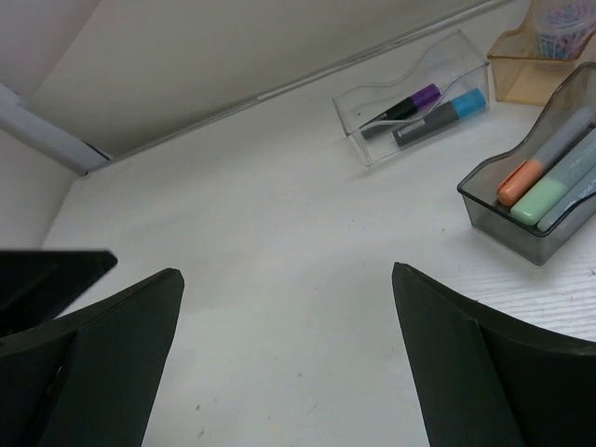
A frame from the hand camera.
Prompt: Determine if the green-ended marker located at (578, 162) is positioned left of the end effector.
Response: nope

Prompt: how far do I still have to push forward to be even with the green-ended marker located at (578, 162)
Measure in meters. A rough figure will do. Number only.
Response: 0.16

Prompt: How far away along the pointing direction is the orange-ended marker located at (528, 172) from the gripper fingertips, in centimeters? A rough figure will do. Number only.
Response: 17

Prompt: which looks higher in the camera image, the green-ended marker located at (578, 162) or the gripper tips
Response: the green-ended marker located at (578, 162)

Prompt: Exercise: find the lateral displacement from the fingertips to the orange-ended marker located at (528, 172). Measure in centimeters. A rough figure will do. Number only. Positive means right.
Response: +21

